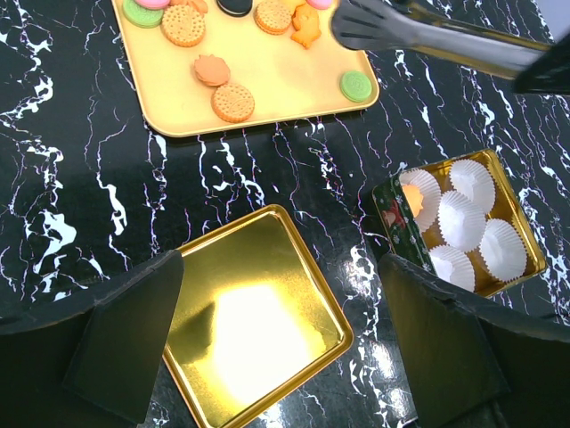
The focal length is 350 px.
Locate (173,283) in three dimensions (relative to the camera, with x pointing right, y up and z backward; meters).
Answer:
(-0.045, -0.026, -0.138)

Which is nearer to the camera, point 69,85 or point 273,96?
point 69,85

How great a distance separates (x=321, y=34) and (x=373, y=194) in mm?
237

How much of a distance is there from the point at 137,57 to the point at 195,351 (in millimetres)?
322

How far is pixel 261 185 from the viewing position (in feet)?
1.298

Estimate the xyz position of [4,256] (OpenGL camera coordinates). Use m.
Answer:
(-0.249, -0.034, -0.302)

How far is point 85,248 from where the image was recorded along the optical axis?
0.324 m

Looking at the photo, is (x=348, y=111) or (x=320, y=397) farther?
(x=348, y=111)

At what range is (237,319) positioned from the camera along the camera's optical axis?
0.348 m

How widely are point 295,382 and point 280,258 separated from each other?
12.6 cm

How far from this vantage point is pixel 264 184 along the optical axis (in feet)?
1.303

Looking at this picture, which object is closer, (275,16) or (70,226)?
(70,226)

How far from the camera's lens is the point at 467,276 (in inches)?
16.17

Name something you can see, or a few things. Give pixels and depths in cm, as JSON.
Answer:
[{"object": "gold lid", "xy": [259, 322], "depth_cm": 35.4}]

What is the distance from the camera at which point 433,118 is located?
0.508m

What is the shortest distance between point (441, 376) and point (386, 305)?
0.324 meters

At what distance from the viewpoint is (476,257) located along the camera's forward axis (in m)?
0.428

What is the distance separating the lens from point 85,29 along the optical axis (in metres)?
0.379
